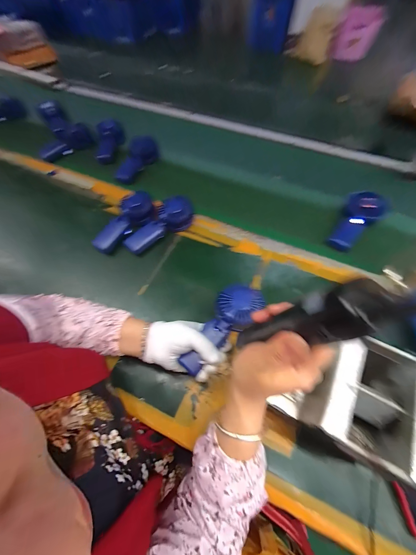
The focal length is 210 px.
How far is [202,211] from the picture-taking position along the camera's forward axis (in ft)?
1.928

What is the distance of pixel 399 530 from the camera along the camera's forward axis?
27.3 centimetres

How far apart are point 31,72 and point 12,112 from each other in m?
0.235

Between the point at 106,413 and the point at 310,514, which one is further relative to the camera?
the point at 310,514

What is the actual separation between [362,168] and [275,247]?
0.482m

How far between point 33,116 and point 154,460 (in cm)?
103.9

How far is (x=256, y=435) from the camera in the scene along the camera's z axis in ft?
0.750

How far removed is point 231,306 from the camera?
35.9 centimetres

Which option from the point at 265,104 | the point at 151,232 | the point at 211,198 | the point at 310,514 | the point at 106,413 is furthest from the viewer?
the point at 265,104

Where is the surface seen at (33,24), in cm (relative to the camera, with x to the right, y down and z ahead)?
(-63.9, -92.6, 77.0)

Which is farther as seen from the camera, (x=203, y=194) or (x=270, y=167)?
(x=270, y=167)

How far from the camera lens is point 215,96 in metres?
1.041

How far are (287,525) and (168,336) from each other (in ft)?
2.424

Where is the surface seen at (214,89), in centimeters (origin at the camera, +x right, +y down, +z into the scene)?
(3.3, -90.0, 100.5)

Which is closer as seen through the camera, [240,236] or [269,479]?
[269,479]

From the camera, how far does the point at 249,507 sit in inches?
9.31

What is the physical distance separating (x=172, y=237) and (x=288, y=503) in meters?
0.503

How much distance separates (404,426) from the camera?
22.2 cm

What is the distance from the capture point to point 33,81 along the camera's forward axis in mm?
778

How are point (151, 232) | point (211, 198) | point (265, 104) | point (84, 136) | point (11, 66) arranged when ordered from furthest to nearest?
point (265, 104), point (11, 66), point (84, 136), point (211, 198), point (151, 232)

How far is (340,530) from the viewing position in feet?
0.899

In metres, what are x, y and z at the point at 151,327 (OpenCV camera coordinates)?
(-0.089, 0.079, 0.333)

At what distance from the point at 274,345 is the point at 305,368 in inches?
1.23
